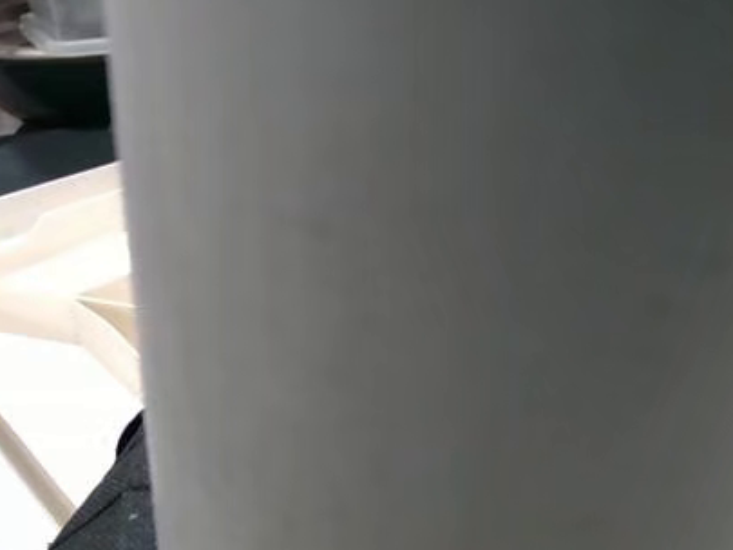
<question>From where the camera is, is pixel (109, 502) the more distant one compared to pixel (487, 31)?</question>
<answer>yes</answer>
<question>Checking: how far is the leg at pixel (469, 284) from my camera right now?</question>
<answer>Maybe 4.5cm.</answer>
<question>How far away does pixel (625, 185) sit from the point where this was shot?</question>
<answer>Close to 4.3cm.</answer>
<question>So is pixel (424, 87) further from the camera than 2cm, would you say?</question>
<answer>yes</answer>
